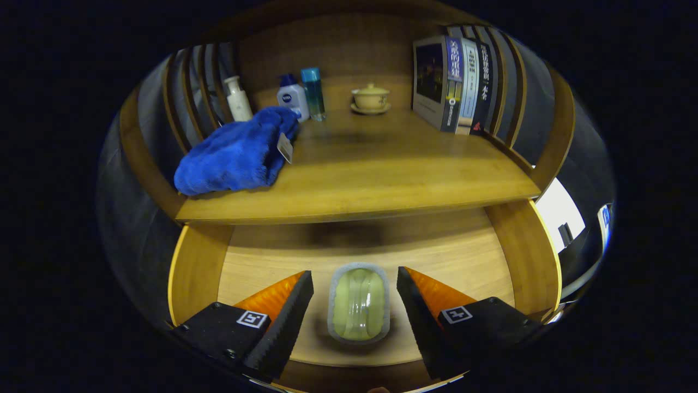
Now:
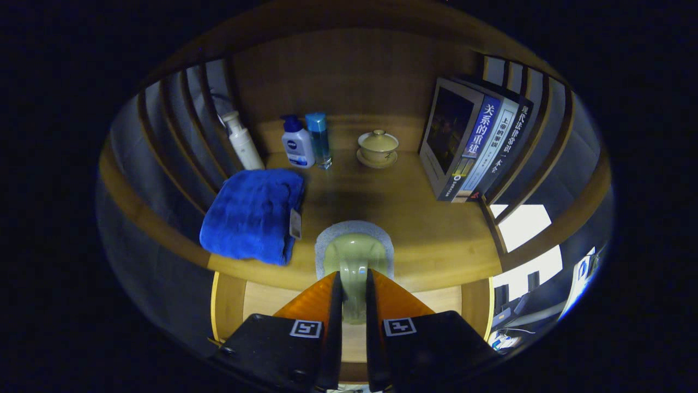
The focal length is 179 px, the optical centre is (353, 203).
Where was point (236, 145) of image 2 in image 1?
[232, 103]
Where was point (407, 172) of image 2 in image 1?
[403, 119]
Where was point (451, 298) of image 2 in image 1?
[490, 251]
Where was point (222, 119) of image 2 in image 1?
[224, 81]
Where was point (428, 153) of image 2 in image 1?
[420, 99]
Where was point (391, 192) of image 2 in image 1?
[390, 128]
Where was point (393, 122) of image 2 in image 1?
[382, 80]
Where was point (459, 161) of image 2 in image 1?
[448, 85]
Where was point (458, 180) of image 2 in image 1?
[454, 105]
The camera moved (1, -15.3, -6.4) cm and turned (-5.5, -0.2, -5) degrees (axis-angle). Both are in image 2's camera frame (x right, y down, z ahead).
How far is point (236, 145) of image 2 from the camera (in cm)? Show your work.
Same point in image 1: (232, 103)
Lens distortion: too large to triangulate
Estimated depth ≈ 29.7 cm
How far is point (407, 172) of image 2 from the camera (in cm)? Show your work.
Same point in image 1: (403, 119)
Lens distortion: too large to triangulate
Estimated depth ≈ 38.1 cm
